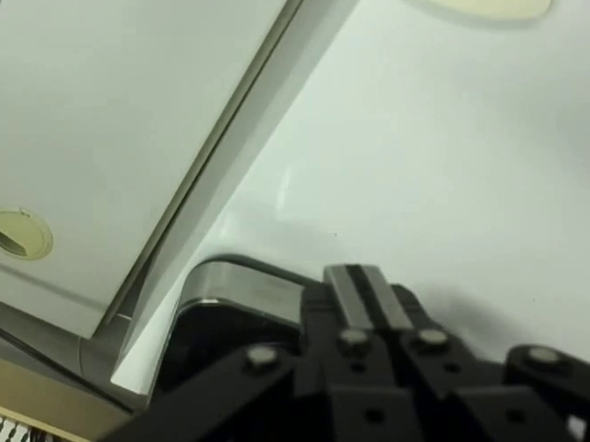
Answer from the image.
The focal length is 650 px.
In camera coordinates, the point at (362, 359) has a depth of 12.4cm.
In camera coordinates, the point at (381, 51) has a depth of 35.7cm.
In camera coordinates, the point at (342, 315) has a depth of 14.6cm.
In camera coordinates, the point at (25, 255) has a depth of 66.3cm.
